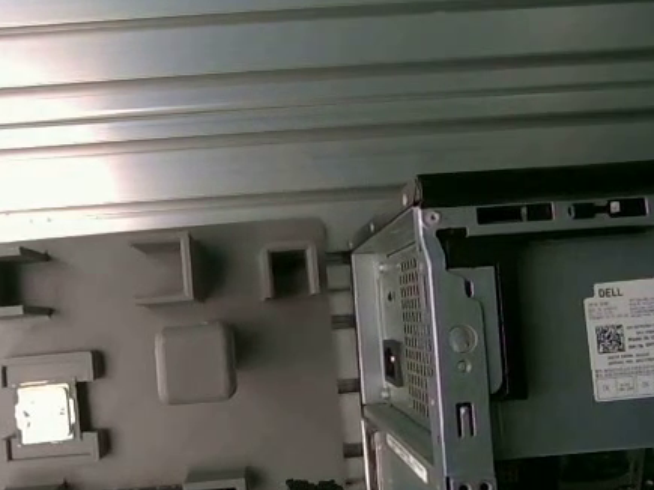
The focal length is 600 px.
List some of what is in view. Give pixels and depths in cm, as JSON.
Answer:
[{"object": "cpu", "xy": [47, 414], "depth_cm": 32.9}, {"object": "grey parts tray", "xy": [248, 411], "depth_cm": 35.4}]

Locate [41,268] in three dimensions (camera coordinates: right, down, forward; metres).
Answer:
(-0.176, 0.014, 0.352)

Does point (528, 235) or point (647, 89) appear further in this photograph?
point (647, 89)

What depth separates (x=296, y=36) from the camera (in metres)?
0.392

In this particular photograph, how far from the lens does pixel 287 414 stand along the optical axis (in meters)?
0.357

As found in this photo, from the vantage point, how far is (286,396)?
14.09 inches

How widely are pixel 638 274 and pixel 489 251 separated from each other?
6.0cm

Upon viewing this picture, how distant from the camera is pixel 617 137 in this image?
40.5 cm

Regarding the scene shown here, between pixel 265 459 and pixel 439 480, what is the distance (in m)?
0.175

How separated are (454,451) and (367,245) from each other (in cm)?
15.3

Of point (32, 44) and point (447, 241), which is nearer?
point (447, 241)

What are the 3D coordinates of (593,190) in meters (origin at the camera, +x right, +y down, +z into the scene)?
(0.092, -0.019, 0.217)

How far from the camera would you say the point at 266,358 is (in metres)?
0.359

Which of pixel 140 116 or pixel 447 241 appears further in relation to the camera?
pixel 140 116

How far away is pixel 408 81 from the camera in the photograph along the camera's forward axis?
0.396 m

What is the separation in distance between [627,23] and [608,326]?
277mm

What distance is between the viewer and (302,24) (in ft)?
1.292

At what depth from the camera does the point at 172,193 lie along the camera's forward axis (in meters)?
0.372
